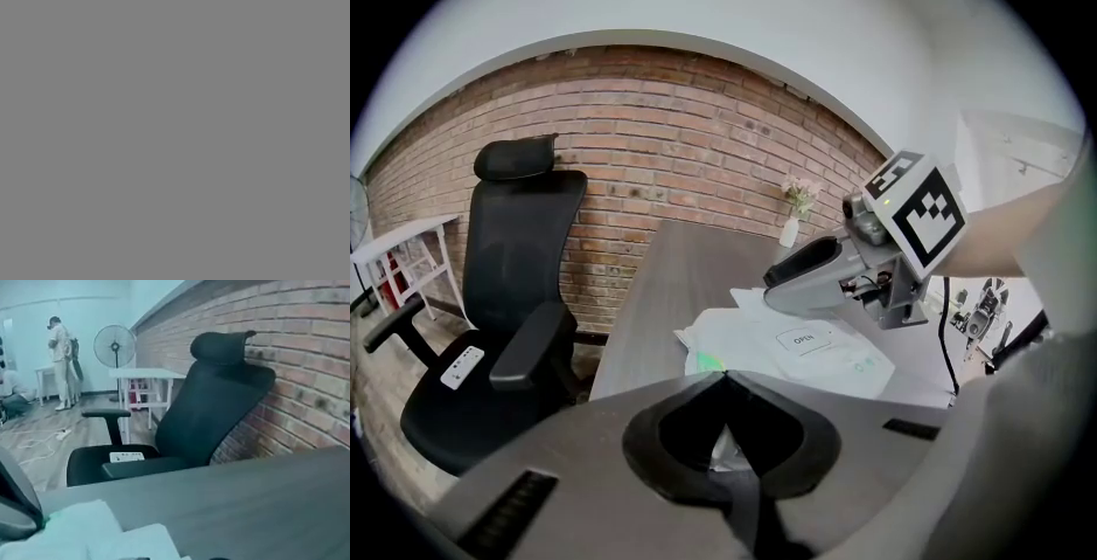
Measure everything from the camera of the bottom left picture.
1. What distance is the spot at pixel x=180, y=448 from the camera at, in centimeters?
86.7
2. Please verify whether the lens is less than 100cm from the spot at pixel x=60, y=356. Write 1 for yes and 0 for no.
0
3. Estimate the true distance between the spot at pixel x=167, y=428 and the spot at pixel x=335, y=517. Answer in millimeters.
883
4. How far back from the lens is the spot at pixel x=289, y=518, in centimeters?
18.1
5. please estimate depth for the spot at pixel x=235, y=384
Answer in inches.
29.8
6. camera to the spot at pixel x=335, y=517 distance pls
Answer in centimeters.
17.9
